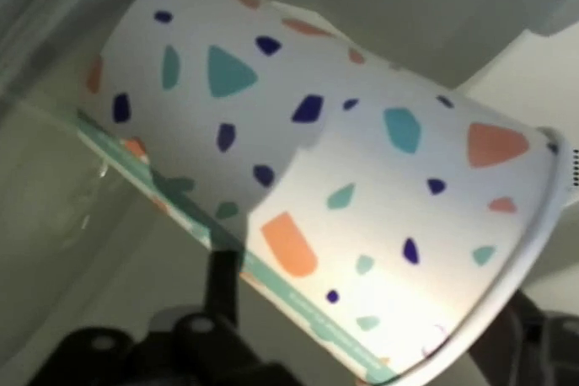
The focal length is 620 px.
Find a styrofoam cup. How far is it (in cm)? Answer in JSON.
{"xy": [293, 136], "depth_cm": 14.3}
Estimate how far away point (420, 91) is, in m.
0.151
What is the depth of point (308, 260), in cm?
14.8
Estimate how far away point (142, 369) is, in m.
0.115
